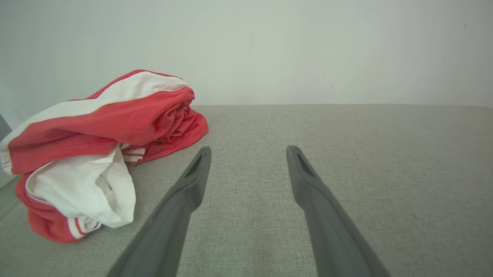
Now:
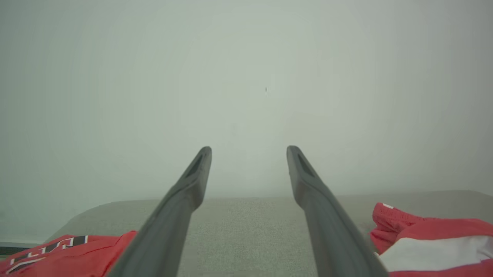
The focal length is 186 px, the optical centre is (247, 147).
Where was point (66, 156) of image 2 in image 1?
[97, 80]
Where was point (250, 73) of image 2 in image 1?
out of view
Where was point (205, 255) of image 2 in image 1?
[231, 129]
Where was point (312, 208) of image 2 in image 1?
on the gripper
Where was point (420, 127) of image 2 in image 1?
[440, 40]
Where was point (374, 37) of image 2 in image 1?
out of view
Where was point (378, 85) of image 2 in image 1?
out of view
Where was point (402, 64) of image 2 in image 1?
out of view
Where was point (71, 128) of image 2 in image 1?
[97, 51]
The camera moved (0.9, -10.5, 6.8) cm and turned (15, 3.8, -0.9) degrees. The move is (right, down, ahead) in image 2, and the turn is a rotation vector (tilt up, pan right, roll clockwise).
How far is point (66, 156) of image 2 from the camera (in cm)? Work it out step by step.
Same point in image 1: (97, 80)
Lens distortion: too large to triangulate
Estimated depth ≈ 54.4 cm
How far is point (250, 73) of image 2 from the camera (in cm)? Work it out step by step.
Same point in image 1: out of view, so can't triangulate
Estimated depth ≈ 51.2 cm
